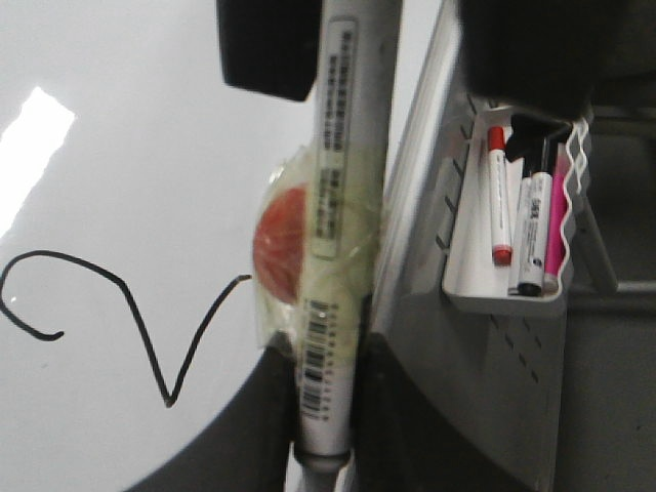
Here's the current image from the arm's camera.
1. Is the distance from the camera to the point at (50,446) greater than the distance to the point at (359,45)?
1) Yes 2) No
1
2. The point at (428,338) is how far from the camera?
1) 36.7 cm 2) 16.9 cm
1
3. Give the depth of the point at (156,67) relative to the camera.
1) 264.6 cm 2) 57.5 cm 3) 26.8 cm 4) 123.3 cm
3
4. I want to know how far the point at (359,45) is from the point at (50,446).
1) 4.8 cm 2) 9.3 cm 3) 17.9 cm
3
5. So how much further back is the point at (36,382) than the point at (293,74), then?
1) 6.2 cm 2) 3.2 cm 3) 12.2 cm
1
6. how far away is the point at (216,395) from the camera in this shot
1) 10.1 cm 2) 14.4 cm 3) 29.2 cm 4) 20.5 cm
4
